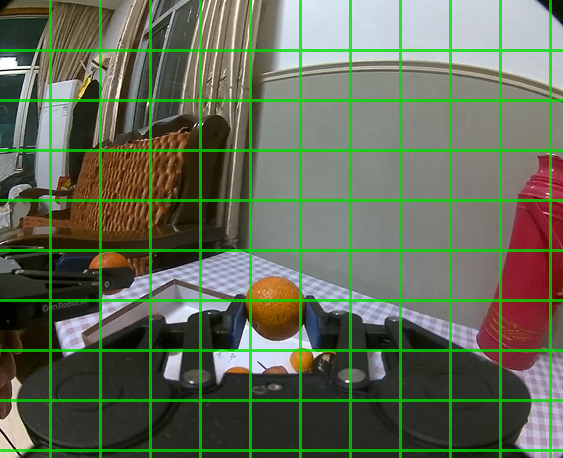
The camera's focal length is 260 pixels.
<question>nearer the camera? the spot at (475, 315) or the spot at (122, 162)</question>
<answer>Going with the spot at (475, 315).</answer>
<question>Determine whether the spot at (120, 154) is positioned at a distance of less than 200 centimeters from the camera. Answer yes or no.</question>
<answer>yes</answer>
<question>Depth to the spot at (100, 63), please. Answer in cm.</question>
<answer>I'd estimate 152.9 centimeters.</answer>
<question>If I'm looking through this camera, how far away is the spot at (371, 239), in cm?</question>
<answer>58.8 centimeters from the camera.</answer>
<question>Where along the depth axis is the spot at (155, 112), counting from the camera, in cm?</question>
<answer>Estimated at 134.0 centimeters.</answer>
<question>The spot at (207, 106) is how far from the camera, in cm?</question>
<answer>Roughly 76.5 centimeters from the viewpoint.</answer>
